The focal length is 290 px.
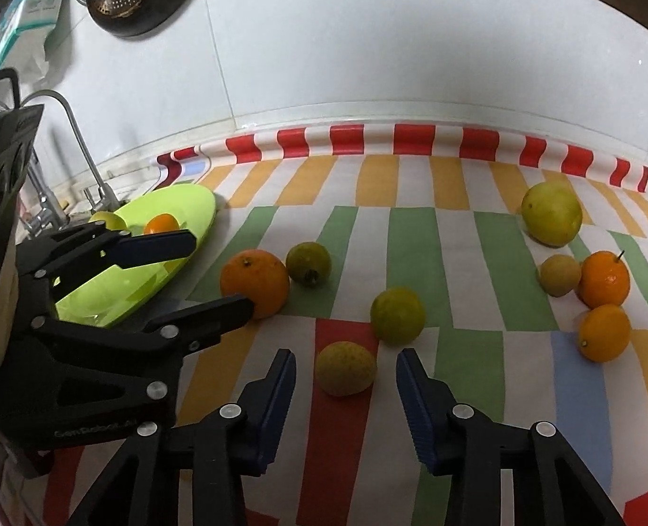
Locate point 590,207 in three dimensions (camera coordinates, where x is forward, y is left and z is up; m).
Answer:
(0.201, -0.270, 0.063)

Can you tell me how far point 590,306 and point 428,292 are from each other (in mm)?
114

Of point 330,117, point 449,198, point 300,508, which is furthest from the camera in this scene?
point 330,117

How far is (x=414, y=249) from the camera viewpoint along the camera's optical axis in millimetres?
194

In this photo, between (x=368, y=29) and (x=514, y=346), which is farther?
(x=368, y=29)

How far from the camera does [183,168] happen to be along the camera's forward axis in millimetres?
392

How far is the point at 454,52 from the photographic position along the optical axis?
0.227m

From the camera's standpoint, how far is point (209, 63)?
28.9 centimetres

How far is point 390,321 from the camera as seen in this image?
13.6cm

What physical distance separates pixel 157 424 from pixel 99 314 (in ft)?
0.615

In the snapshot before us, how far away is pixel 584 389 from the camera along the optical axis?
0.315 ft

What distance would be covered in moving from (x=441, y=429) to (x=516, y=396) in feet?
0.259

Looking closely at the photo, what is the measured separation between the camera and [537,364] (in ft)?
0.381

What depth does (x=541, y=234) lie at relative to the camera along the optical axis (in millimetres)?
167

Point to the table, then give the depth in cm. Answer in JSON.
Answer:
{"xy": [436, 255], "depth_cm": 18.6}

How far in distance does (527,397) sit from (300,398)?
11.4cm

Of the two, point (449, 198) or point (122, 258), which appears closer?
point (122, 258)

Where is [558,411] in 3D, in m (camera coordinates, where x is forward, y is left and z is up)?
(0.095, -0.115, -0.073)
